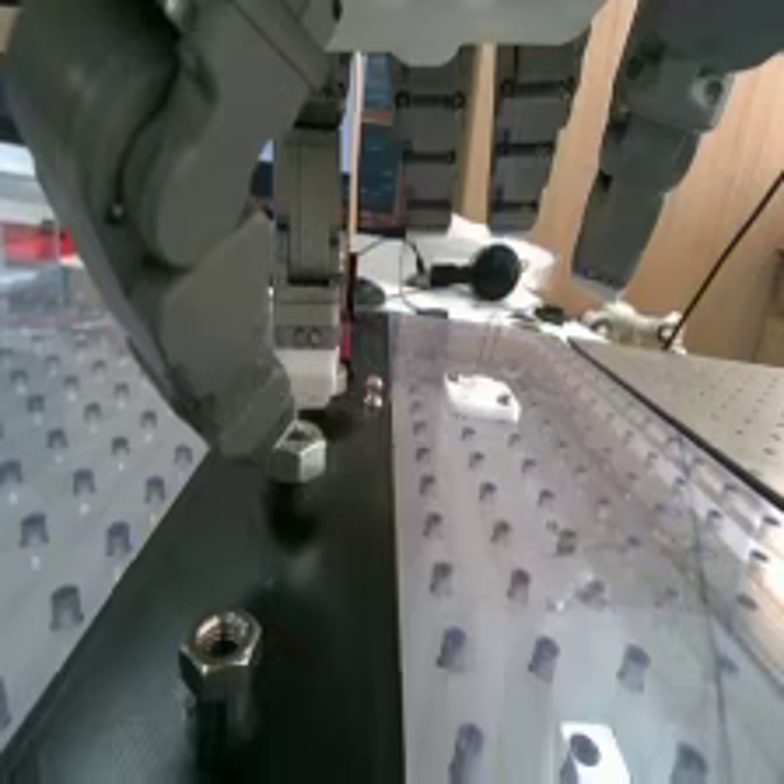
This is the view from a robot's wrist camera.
What width must the gripper clear to close on the hexagonal metal nut at [218, 656]?
~1.3 cm
